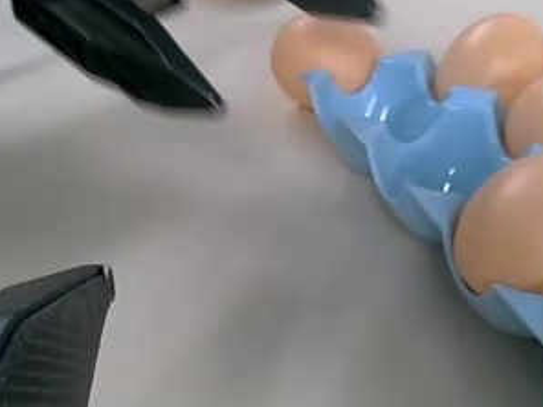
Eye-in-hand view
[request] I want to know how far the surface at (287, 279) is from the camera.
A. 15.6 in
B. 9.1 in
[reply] B
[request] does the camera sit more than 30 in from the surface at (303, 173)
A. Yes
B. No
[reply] B
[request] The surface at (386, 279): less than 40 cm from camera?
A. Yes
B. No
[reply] A
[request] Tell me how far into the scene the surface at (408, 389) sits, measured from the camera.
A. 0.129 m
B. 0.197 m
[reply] B
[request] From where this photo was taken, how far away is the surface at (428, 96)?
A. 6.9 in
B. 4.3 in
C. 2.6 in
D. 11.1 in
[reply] D
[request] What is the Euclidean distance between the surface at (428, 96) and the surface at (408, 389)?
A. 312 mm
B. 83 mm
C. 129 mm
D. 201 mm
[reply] C
